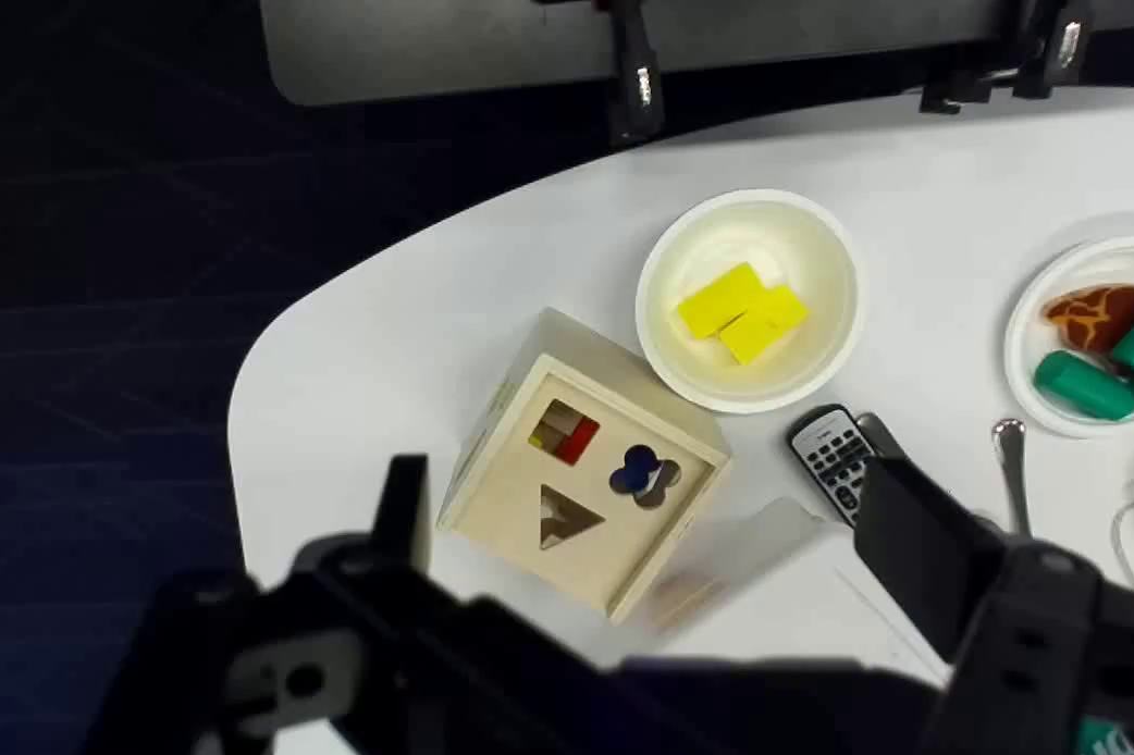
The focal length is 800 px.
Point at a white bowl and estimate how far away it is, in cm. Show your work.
Pixel: (823, 359)
Opposite edges: (636, 302), (859, 302)
Span in pixels = 859 - 636 = 223 px
True span ≈ 14.8 cm
Distance = focal length * true span / span in pixels = 800 * 14.8 / 223 = 53.1 cm
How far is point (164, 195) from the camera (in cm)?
132.4
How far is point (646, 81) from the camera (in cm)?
40.0
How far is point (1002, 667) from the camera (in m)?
0.09
